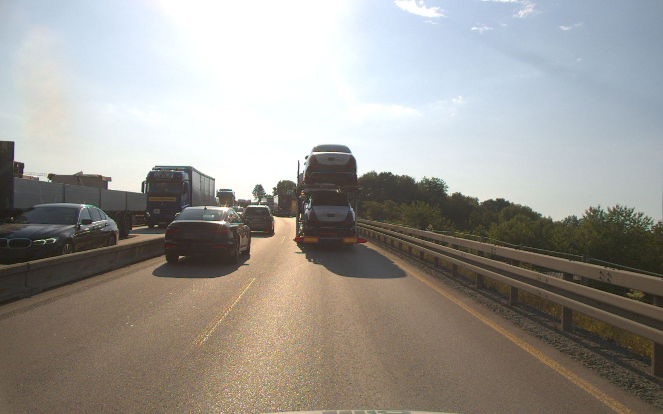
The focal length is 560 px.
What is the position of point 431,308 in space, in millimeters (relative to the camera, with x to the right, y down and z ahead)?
(1452, 1540, 8560)

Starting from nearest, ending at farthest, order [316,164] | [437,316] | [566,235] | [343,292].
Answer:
[437,316]
[343,292]
[316,164]
[566,235]

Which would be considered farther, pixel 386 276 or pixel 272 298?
pixel 386 276

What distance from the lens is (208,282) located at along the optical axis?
35.8 feet

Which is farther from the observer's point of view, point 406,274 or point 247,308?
point 406,274

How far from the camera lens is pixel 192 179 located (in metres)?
39.4

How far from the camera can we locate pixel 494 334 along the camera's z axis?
22.7 ft

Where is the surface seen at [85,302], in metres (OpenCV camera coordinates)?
(-3.83, 1.43, 8.50)

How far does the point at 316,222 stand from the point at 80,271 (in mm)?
9284

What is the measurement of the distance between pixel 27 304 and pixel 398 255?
1200 centimetres

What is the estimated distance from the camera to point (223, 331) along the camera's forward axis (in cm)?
680

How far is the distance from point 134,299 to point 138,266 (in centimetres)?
495

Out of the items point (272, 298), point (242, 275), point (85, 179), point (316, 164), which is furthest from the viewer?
point (85, 179)

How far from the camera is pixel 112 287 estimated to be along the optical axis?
1000 cm

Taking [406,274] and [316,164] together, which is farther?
[316,164]

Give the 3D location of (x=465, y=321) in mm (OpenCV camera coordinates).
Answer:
(1757, 1537, 7628)

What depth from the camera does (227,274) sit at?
40.9ft

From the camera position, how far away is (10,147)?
1508cm

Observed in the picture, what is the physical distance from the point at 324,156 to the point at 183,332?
42.6 ft

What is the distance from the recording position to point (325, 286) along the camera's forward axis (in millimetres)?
10859

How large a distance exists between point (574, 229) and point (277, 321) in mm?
57391

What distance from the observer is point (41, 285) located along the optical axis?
942cm

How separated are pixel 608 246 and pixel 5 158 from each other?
2071 inches
